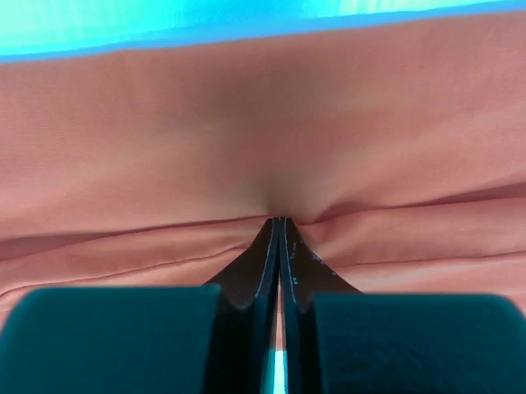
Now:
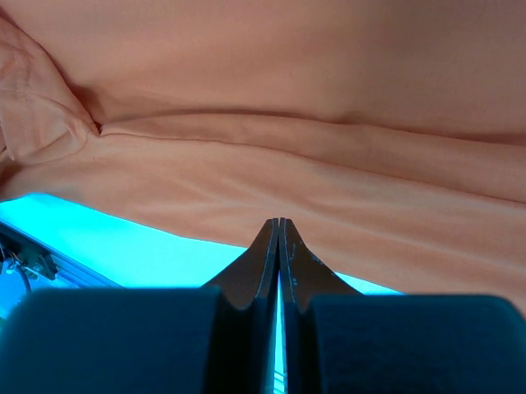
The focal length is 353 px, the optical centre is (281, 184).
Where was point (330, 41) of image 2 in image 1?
[166, 194]
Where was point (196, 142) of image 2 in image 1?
hidden
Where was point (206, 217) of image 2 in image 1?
hidden
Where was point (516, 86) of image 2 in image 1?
[356, 196]
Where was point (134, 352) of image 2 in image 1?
on the gripper
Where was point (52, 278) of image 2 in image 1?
out of view
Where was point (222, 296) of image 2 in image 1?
on the gripper
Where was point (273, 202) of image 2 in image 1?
hidden
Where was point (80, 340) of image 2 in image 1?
on the gripper
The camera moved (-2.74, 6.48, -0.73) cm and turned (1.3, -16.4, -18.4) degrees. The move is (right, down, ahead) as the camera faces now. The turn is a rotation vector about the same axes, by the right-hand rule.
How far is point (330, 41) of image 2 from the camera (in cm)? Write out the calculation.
Match in image 1: (166, 194)
Lens distortion: small
With the camera's turn undone = (166, 194) rotated by (-1.3, 16.4, 18.4) degrees = (271, 182)
Parallax in y = 182 - 41 = 141 px
Pixels from centre = 182 - 184 = -2 px
Depth = (focal length * move down - pixels from centre * move ahead) / parallax = (353 * 6.48 - (-2) * (-0.73)) / 141 = (2287.44 - 1.46) / 141 = 2285.98 / 141 = 16.2 cm
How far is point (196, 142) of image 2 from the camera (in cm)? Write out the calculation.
Match in image 1: hidden, so can't triangulate
Depth by eye ~ 22.6 cm
